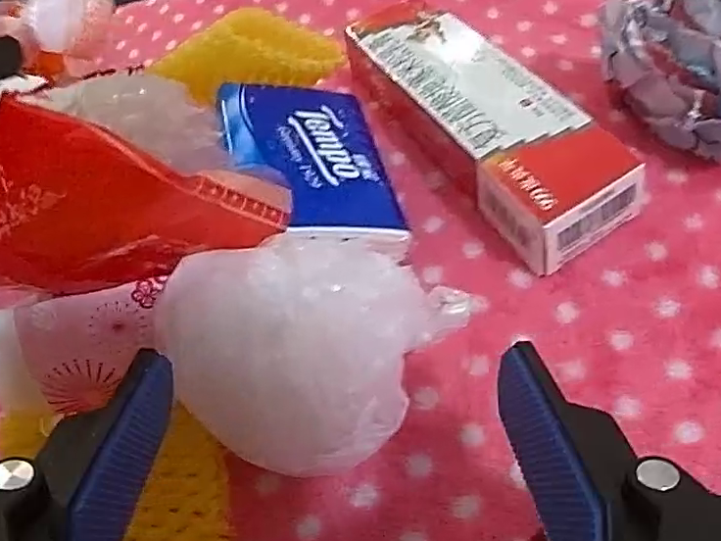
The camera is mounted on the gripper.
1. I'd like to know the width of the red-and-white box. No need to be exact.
47 millimeters
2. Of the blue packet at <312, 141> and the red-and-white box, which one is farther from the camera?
the blue packet
